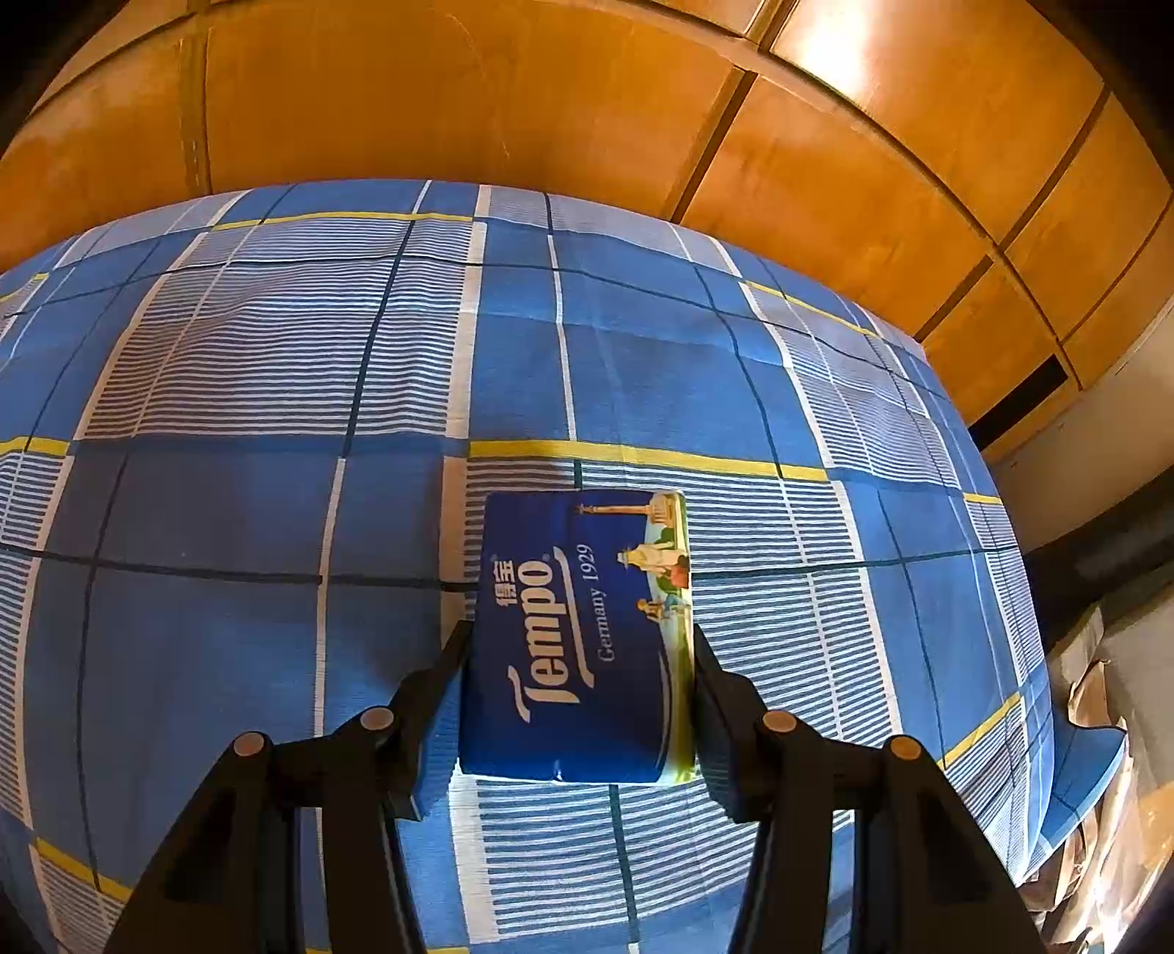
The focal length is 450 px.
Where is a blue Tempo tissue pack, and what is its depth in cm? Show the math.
Position in the image: (580, 660)
Edges: (475, 633), (691, 637)
Size in the image = √((691 - 475)² + (637 - 633)²) = 216 px
Physical size ≈ 4.9 cm
Depth = focal length × physical size / size in the image = 450 × 4.9 / 216 = 10.2 cm
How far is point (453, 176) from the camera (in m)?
0.258
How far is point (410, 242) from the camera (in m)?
0.196
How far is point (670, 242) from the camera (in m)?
0.271
